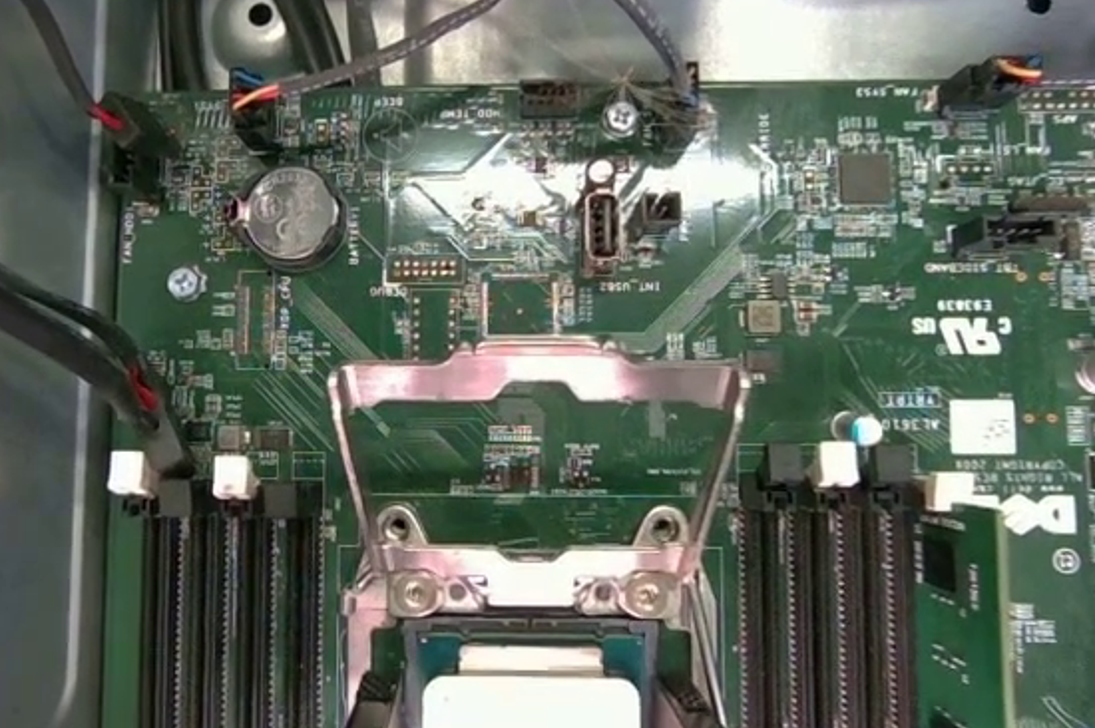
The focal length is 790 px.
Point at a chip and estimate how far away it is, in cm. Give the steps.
Location: (863, 172)
Edge pixels: (839, 179), (890, 179)
Apparent size = 890 - 839 = 51 px
True size ≈ 1.1 cm
Distance from the camera = focal length × true size / apparent size = 790 × 1.1 / 51 = 17.0 cm
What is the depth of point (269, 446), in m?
0.168
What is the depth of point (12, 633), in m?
0.141
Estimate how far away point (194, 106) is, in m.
0.175
